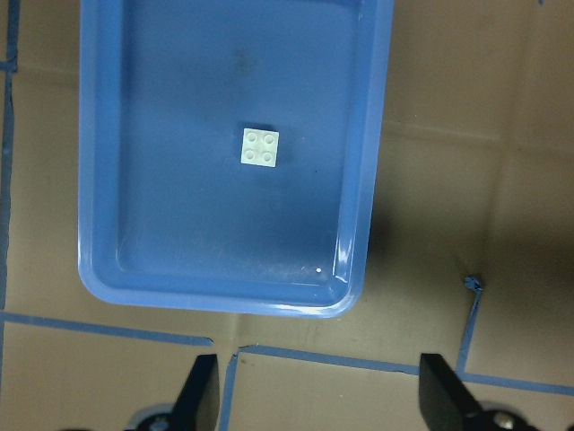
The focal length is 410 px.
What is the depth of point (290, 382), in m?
0.460
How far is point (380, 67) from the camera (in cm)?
38.1
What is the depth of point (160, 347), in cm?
45.2
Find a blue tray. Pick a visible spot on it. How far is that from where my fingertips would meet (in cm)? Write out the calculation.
Where the fingertips would meet: at (321, 366), depth: about 16.0 cm
Blue tray: at (192, 228), depth: about 43.0 cm
Ahead = object depth - fingertip depth = 43.0 - 16.0 = 27.0 cm
Right of the fingertips: about -11.4 cm
Down from the fingertips: about -4.4 cm
Total distance = sqrt(ahead^2 + right^2 + down^2) = sqrt(27.0^2 + (-11.4)^2 + (-4.4)^2) = 29.6 cm
